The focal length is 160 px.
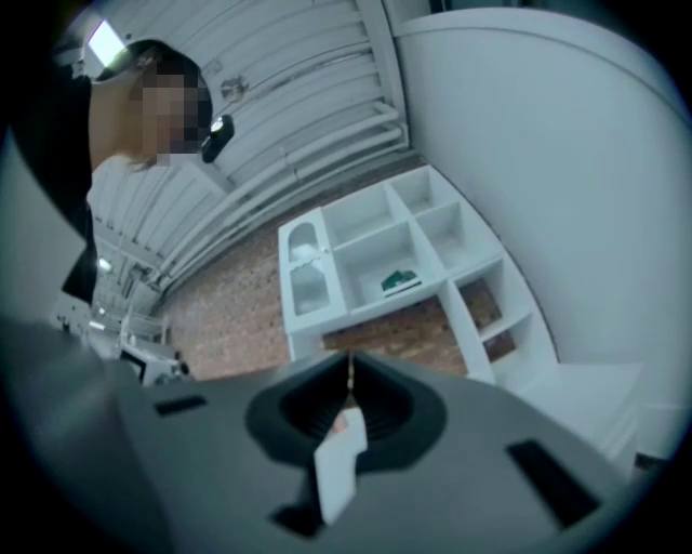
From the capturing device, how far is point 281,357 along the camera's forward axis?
968 mm

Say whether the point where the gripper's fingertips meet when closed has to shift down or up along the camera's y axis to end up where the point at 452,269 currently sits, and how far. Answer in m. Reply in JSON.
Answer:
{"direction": "up", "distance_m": 0.063}

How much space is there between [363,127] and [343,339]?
150.6 cm

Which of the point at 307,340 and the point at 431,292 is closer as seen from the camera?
the point at 431,292

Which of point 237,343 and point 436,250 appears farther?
point 237,343

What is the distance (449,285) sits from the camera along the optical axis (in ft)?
1.84

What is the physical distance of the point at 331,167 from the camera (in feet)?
4.40

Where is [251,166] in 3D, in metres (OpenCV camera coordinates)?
(-1.004, -1.099, 1.363)

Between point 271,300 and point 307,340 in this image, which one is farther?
point 271,300

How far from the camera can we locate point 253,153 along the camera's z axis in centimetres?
126.3

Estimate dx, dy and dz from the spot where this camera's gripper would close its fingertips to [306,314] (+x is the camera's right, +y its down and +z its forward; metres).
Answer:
(-0.172, 0.125, 0.563)

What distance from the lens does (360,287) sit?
91.7 cm

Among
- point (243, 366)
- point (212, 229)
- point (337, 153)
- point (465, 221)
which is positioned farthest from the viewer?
point (212, 229)

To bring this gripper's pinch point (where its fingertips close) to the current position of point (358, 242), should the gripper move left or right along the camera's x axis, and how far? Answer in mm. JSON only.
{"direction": "right", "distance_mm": 53}

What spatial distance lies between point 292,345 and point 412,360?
1.938ft

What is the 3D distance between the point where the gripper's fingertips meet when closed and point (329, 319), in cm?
54.5

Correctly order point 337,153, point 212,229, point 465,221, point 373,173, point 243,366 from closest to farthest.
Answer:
1. point 465,221
2. point 243,366
3. point 337,153
4. point 373,173
5. point 212,229

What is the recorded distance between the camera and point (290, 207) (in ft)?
5.18

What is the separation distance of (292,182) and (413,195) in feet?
3.32

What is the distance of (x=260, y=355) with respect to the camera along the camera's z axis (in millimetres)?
1024

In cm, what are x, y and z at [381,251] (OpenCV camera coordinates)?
(17.9, -11.5, 88.3)

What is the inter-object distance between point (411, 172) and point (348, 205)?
41.3 cm

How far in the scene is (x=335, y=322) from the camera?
69.7cm

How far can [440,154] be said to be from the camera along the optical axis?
101.5 cm

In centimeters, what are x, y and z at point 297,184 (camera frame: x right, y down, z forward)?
(-48.4, -84.0, 141.1)

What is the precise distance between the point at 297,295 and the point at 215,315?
1.30 metres

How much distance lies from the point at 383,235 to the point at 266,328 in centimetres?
102.3
